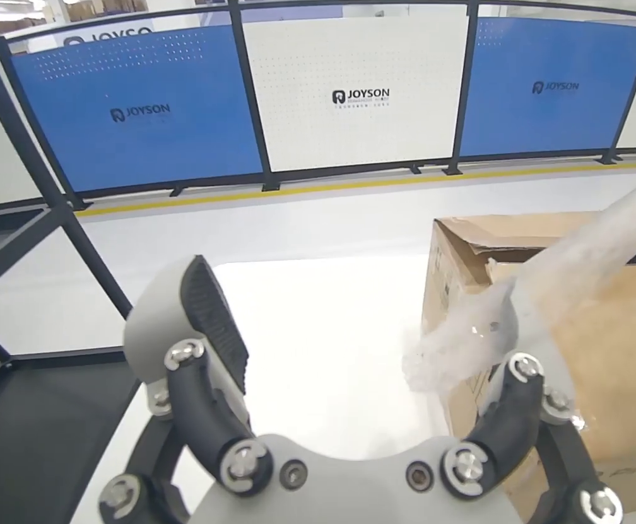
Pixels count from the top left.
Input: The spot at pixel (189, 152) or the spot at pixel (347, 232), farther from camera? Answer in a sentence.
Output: It would be the spot at pixel (189, 152).
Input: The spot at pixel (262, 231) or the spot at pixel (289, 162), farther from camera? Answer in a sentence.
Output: It would be the spot at pixel (289, 162).
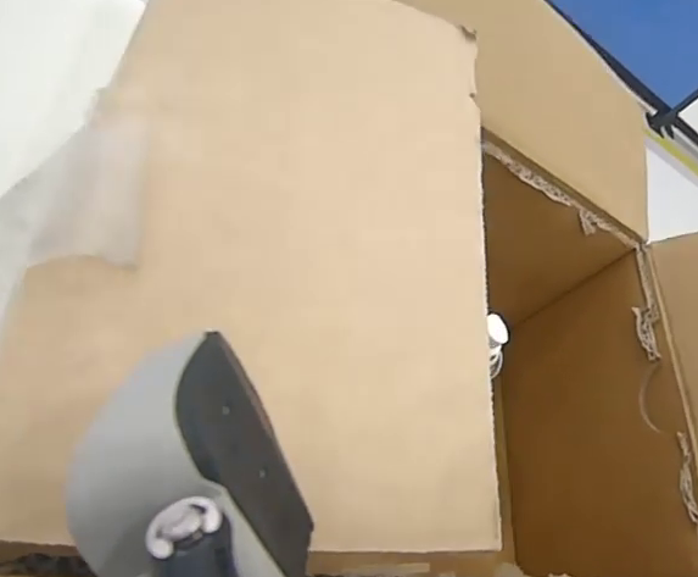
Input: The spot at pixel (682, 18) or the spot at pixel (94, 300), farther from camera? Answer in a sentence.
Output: It would be the spot at pixel (682, 18).
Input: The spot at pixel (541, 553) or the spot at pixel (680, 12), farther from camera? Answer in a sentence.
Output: It would be the spot at pixel (680, 12).
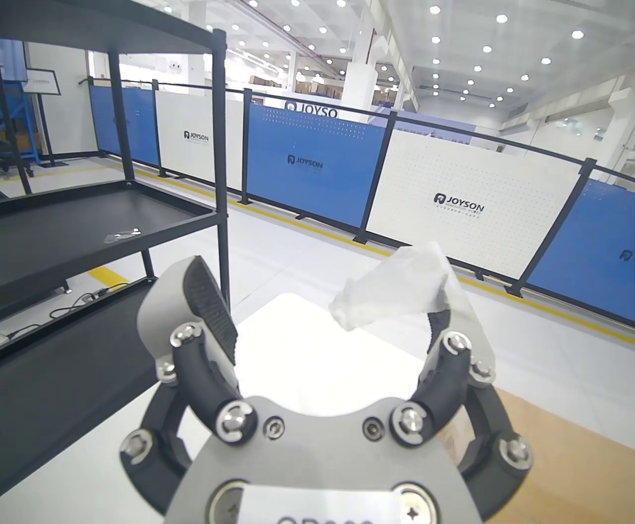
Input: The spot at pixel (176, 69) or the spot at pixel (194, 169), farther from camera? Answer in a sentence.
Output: It would be the spot at pixel (176, 69).
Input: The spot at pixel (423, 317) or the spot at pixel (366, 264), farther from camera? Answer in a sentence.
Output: It would be the spot at pixel (366, 264).
